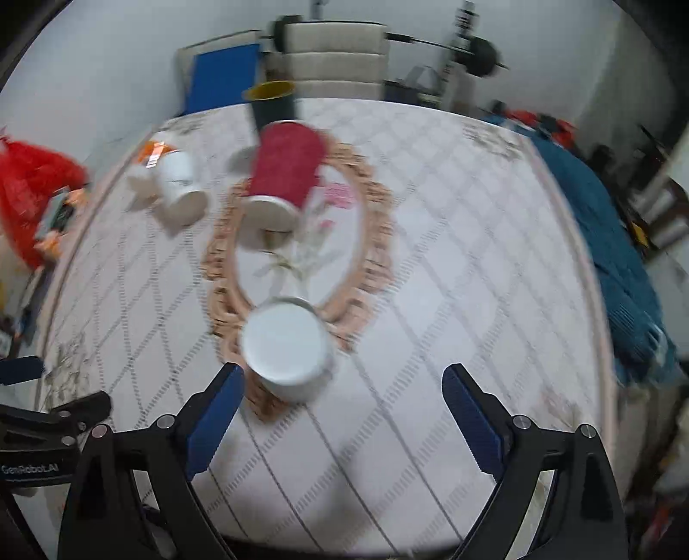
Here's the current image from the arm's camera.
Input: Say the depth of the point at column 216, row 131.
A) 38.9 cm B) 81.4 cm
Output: A
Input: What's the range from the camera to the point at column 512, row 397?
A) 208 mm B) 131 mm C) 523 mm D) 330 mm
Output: A
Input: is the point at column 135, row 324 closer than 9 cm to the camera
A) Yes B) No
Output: B
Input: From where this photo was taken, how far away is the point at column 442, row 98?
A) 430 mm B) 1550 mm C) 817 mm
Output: B
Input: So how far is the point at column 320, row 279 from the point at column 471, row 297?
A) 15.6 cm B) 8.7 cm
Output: A
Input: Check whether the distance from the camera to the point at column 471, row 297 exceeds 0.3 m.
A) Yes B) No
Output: B
